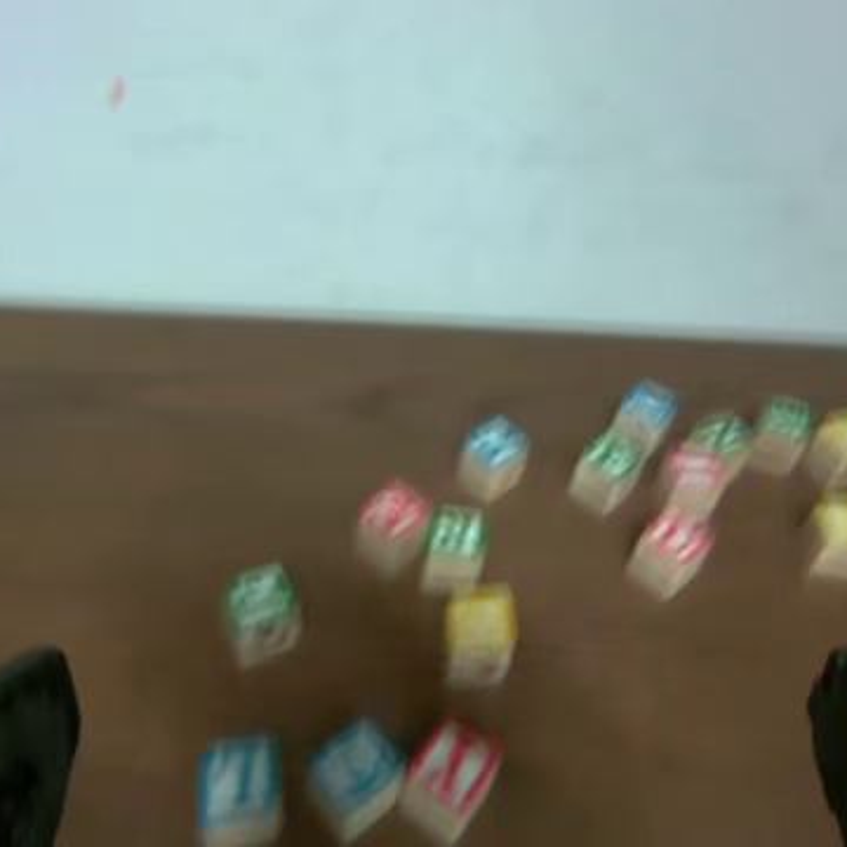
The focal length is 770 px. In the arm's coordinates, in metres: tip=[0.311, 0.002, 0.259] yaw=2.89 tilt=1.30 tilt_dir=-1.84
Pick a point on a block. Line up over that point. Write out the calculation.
Block: at (457, 765)
Spot straight below the gripper: below the image
Gap right in the image: about 0.026 m
Gap up in the image: about 0.102 m
Image right, in the arm's axes = (cos(yaw), sin(yaw)) = (cos(2.89), sin(2.89)) = (-0.969, 0.249)
Image up, in the arm's axes = (-sin(yaw), cos(yaw)) = (-0.249, -0.969)
Move = gap right * image right + gap up * image up = 0.026 * (-0.969, 0.249) + 0.102 * (-0.249, -0.969) = (-0.051, -0.092) m
New position = tip + move = (0.311, 0.002) + (-0.051, -0.092) = (0.260, -0.090) m
Distance to move = sqrt((-0.051)^2 + (-0.092)^2) = 0.105 m
Lined up to begin with (within 0.02 m)? 0.105 >= 0.02, so no
